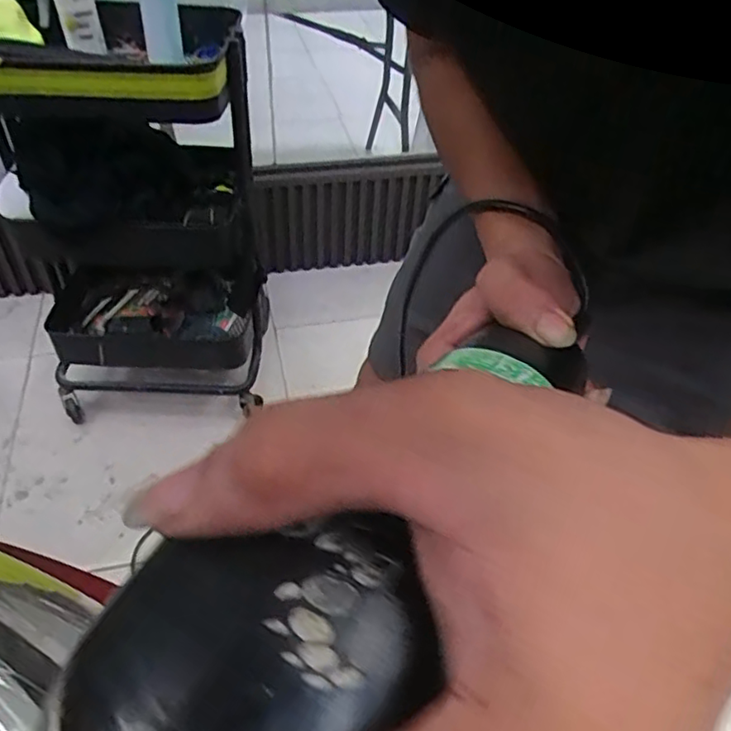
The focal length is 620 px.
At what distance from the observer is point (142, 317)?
130.8 centimetres

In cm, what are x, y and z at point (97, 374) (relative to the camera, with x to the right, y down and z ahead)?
(-58.6, 1.8, 133.6)

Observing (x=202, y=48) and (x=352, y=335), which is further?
(x=352, y=335)

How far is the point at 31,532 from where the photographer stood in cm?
118.1

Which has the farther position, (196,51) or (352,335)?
(352,335)

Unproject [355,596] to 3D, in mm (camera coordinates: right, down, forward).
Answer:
(-2, 41, 111)

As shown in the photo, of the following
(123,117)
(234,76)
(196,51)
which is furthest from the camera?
(123,117)

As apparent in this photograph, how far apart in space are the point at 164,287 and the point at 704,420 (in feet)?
3.70

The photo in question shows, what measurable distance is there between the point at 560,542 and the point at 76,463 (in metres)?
1.38

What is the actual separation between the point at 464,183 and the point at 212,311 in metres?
1.02

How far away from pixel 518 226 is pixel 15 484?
1.22 meters

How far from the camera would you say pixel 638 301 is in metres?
0.56

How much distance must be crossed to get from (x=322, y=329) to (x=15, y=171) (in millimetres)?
920

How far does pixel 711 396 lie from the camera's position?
54.3cm

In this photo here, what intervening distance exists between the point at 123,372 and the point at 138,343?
0.11 metres

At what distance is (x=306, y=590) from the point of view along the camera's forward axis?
0.11 m

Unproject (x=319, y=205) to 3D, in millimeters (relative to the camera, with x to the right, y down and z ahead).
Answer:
(-125, -434, 1651)

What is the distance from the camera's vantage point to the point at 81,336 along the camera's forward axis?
52.54 inches

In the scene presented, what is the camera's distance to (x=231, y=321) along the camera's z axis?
136.9 centimetres

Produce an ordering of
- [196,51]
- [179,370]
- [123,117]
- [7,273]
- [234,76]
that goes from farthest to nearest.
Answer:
1. [7,273]
2. [179,370]
3. [123,117]
4. [196,51]
5. [234,76]

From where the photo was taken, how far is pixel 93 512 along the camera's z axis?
1230 mm

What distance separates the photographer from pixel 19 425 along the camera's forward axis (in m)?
1.34

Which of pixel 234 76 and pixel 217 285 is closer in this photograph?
pixel 234 76
